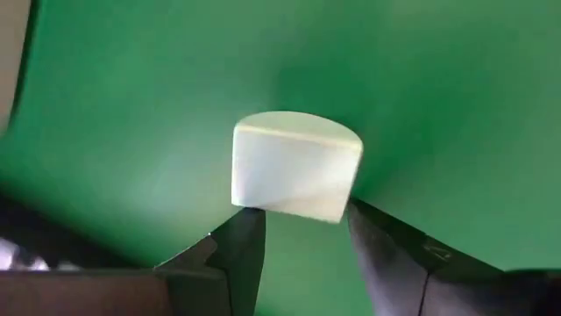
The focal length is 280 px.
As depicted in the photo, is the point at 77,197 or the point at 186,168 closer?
the point at 186,168

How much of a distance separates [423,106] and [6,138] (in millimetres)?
168

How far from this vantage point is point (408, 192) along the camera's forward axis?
103 millimetres

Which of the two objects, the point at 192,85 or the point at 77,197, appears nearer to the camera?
the point at 192,85

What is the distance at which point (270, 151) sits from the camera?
8.4cm

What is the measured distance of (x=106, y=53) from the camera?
0.093 meters

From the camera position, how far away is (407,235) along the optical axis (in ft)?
0.241

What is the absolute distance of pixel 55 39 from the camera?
9.4 cm

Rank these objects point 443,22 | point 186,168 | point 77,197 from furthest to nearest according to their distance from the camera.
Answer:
point 77,197 > point 186,168 > point 443,22

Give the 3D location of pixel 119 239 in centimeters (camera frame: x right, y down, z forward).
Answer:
(-8.7, 4.2, 15.0)

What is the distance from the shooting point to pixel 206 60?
3.51 inches

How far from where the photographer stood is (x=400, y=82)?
82 millimetres

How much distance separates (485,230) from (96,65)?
0.152 m

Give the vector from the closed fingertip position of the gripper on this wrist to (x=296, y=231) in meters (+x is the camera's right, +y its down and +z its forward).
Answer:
(-0.004, 0.012, 0.014)

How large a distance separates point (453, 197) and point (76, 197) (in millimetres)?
167

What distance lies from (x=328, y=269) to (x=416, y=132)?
7.7cm

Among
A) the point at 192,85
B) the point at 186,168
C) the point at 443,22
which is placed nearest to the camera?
the point at 443,22

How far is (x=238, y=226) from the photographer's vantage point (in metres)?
0.080

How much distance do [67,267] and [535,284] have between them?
16.3cm

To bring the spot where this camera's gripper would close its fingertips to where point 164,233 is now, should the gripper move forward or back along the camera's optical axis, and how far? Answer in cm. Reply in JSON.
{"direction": "forward", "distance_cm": 3.1}

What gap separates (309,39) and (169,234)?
11.2cm

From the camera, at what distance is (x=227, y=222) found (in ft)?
0.274

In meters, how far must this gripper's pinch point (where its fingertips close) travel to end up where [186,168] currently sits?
0.052

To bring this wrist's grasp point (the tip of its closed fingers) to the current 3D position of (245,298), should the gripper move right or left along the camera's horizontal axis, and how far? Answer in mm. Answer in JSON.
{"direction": "left", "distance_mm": 20}

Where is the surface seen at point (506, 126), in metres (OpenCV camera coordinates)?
(0.067, -0.010, 0.084)

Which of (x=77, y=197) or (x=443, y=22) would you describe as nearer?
(x=443, y=22)

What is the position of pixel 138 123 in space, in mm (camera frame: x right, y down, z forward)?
(-55, -14, 107)
